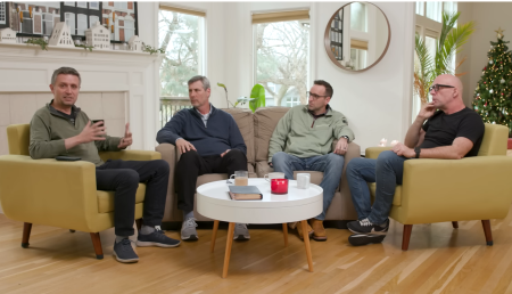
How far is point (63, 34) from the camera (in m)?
4.40
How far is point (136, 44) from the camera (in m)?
5.13
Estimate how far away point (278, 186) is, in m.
2.55
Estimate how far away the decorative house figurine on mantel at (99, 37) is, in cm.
475.0
